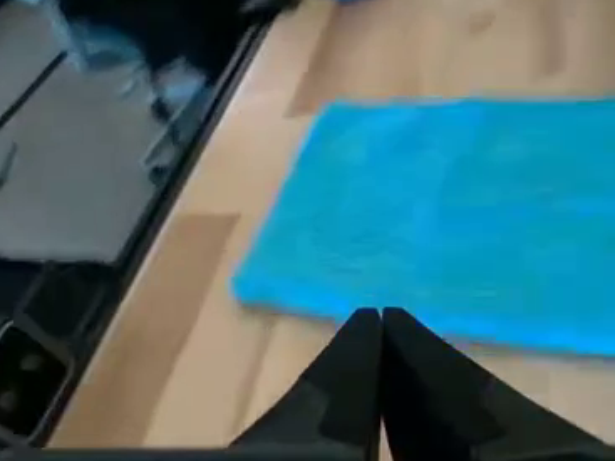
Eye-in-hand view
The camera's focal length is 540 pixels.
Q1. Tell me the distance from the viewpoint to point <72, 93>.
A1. Approximately 208.3 cm

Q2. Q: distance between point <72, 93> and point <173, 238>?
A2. Approximately 201.3 cm

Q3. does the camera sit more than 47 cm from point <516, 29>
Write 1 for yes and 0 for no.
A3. 0

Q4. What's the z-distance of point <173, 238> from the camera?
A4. Approximately 31.1 cm

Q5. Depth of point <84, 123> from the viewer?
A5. Approximately 190.3 cm

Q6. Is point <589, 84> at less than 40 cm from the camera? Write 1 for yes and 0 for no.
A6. 1

